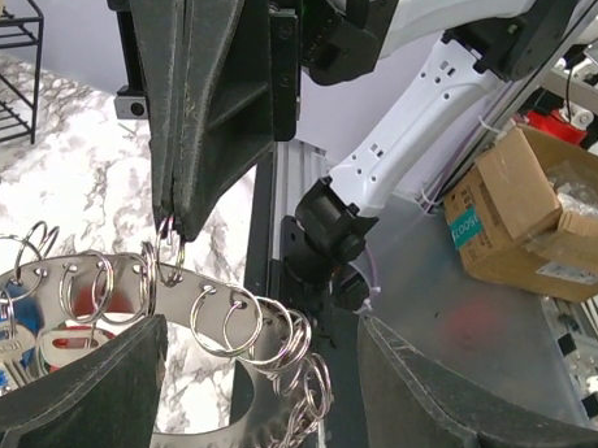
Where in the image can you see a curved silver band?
[203,387]

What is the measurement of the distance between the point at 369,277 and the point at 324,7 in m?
0.51

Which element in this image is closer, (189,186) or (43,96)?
(189,186)

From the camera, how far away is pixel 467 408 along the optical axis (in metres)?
0.08

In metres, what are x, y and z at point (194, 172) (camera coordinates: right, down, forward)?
(-0.031, -0.015, 0.152)

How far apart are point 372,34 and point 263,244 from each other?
417 millimetres

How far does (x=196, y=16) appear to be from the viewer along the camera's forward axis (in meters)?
0.16

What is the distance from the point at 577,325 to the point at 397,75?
0.54 m

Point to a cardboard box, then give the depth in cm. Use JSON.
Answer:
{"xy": [545, 211], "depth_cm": 72.9}

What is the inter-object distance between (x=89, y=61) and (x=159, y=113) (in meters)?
0.74

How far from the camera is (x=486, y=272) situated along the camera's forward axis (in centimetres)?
84.4

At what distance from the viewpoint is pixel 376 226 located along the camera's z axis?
0.85m

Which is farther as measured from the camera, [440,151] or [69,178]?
[440,151]

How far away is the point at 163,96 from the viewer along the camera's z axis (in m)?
0.16

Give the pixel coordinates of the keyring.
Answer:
[259,326]

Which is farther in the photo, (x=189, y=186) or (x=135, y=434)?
(x=189, y=186)

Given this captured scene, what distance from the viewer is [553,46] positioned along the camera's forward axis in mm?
491

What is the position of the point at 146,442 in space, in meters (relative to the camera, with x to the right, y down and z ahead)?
(-0.038, 0.054, 0.121)

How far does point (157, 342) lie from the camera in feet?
0.44

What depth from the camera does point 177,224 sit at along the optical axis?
0.15 metres
